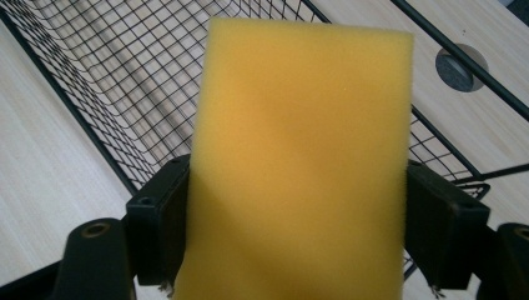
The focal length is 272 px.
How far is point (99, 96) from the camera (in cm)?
22.9
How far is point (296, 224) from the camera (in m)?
0.081
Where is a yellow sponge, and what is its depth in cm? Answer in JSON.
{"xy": [298, 163], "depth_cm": 8.2}
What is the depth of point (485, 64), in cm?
24.7
